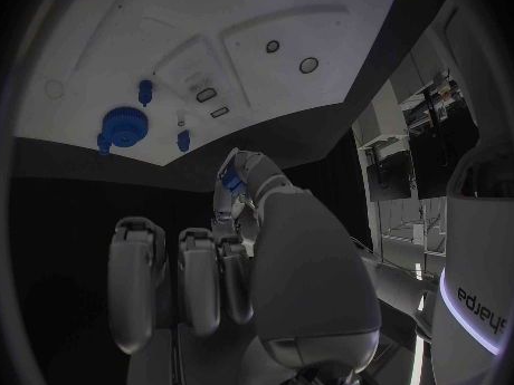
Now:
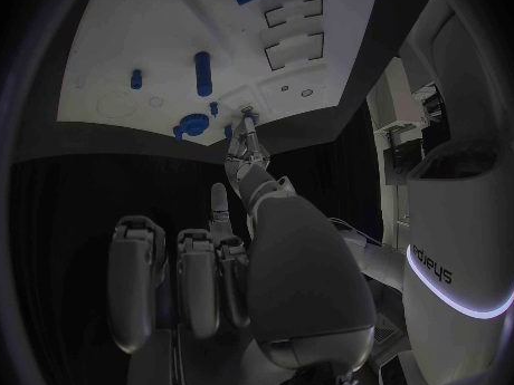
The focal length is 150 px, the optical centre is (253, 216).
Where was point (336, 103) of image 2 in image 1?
[342, 98]
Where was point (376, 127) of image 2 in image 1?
[359, 144]
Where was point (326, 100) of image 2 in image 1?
[330, 92]
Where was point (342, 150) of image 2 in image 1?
[326, 169]
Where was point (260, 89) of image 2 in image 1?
[227, 47]
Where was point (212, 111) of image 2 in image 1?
[142, 97]
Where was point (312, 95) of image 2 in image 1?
[316, 72]
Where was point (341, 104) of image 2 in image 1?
[346, 101]
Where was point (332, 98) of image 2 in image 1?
[339, 88]
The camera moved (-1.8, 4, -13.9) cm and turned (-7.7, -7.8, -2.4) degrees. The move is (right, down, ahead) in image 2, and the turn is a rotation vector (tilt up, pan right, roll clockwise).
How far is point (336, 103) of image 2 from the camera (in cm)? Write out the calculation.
Same point in image 1: (342, 98)
Lens distortion: too large to triangulate
Depth ≈ 29.3 cm
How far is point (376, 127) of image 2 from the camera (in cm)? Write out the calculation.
Same point in image 1: (359, 144)
Lens distortion: too large to triangulate
Depth ≈ 111.1 cm
